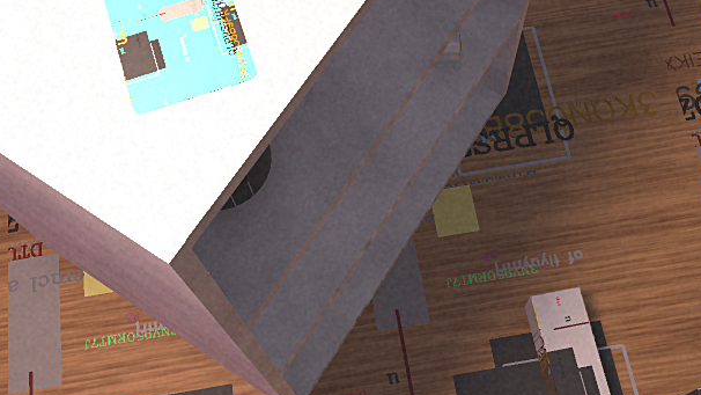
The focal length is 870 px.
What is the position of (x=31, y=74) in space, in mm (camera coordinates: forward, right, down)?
(372, -136, -53)

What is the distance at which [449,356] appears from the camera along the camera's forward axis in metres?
0.787

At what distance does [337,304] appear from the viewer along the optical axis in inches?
31.39

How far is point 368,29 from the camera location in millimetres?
548

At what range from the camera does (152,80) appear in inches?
14.47

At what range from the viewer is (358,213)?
66.6cm

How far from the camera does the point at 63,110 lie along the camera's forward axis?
36.5 centimetres

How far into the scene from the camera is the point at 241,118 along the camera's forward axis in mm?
360

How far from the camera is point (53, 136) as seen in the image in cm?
36.1

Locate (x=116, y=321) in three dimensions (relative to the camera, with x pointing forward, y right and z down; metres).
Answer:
(0.813, -0.217, 0.114)

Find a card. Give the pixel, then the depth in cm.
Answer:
(172, 19), 37.8 cm
